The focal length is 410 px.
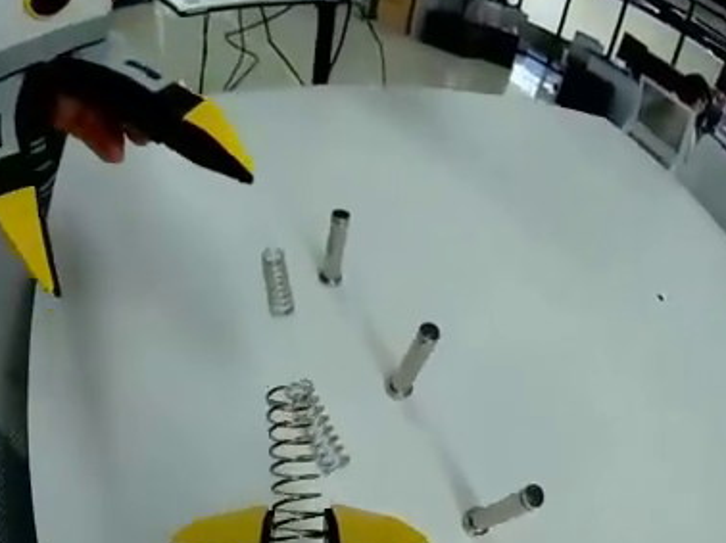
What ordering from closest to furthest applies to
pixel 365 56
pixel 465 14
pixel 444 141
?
1. pixel 444 141
2. pixel 365 56
3. pixel 465 14

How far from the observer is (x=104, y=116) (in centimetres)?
18.8

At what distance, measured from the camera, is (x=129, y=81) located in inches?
6.60

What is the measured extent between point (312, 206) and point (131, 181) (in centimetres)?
17.8

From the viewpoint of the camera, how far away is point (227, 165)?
18.8cm

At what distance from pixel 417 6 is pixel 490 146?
4.575 metres

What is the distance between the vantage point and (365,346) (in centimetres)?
25.6

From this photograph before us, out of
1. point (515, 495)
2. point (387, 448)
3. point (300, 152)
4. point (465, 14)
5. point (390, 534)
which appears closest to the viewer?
point (390, 534)

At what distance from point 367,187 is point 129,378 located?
27.4 centimetres

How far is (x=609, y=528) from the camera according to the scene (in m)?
0.193

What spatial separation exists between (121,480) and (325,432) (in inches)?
4.53

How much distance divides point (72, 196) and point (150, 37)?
139.56 inches

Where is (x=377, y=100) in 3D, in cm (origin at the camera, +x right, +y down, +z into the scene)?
(3.0, -25.2, 56.5)

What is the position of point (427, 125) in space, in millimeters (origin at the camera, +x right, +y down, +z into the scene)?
(94, -201, 534)

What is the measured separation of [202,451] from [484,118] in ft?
2.039

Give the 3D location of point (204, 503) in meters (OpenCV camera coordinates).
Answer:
(-0.076, 0.115, 0.166)

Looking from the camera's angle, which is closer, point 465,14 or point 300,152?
point 300,152

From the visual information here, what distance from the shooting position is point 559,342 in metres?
0.296

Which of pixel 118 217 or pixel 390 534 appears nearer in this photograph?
pixel 390 534

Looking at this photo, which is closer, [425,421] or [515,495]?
[515,495]

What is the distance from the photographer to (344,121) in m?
0.491

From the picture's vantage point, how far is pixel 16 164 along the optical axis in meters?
0.123

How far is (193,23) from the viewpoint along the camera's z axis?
10.141ft
